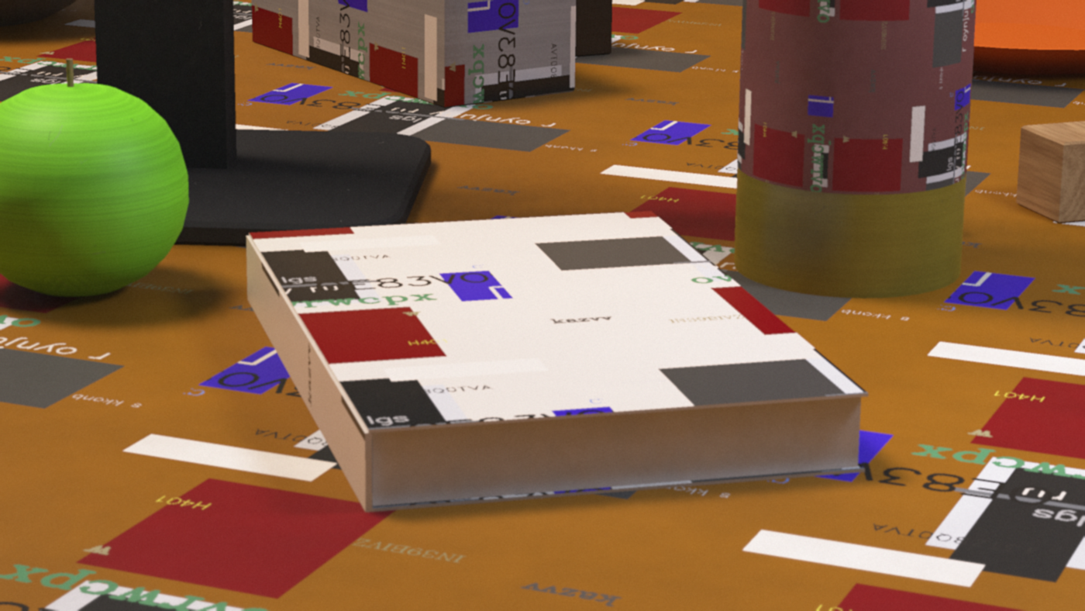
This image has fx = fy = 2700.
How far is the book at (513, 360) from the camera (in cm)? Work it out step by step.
True size ≈ 17.5 cm
Edge pixels: (288, 373), (811, 345)
Apparent size = √((811 − 288)² + (373 − 345)²) = 524 px
Depth = focal length × true size ÷ apparent size = 2700 × 17.5 ÷ 524 = 90.2 cm
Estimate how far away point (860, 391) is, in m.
0.822
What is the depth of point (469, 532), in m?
0.776
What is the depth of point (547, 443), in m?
0.801
